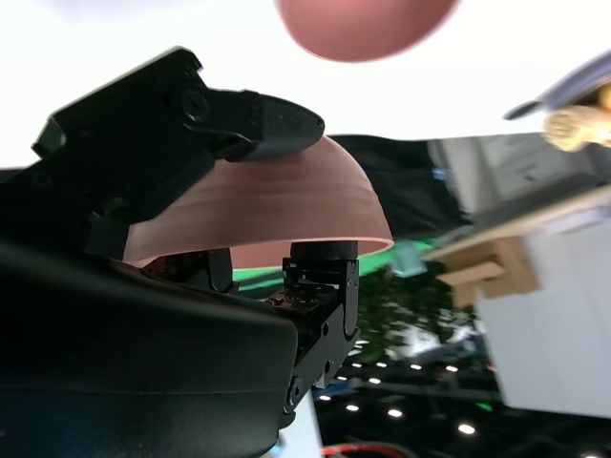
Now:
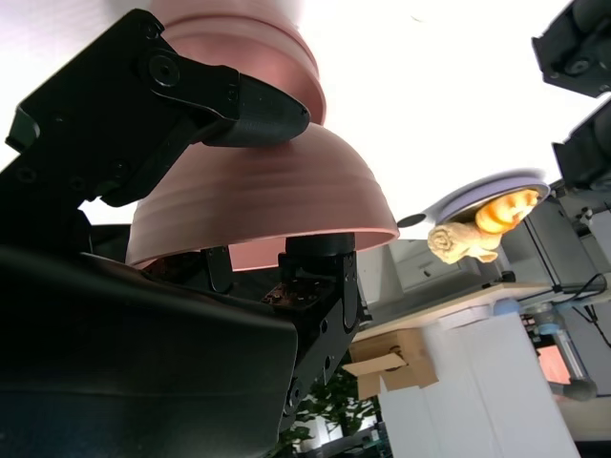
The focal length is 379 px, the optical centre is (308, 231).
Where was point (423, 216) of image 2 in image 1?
[535, 103]
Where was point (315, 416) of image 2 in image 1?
[409, 326]
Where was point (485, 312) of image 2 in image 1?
[598, 214]
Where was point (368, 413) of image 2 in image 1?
[463, 323]
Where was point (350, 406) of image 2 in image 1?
[443, 317]
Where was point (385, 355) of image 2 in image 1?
[482, 264]
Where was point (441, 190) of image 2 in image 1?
[560, 69]
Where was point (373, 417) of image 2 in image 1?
[468, 327]
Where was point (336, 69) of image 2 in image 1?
out of view
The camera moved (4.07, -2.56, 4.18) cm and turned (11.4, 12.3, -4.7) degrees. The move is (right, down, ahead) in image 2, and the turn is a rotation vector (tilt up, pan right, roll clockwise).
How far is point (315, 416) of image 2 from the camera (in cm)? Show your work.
Match in image 1: (409, 326)
Lens distortion: small
With the camera's turn undone = (409, 326) rotated by (-11.4, -12.3, 4.7) degrees = (318, 412)
Parallax in y = 412 − 416 = -4 px, too small to triangulate
Depth ≈ 361.4 cm
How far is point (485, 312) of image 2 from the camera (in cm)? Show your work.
Match in image 1: (598, 214)
Lens distortion: small
With the camera's turn undone = (598, 214) rotated by (-11.4, -12.3, 4.7) degrees = (486, 306)
Parallax in y = 306 − 312 = -6 px, too small to triangulate
Depth ≈ 178.0 cm
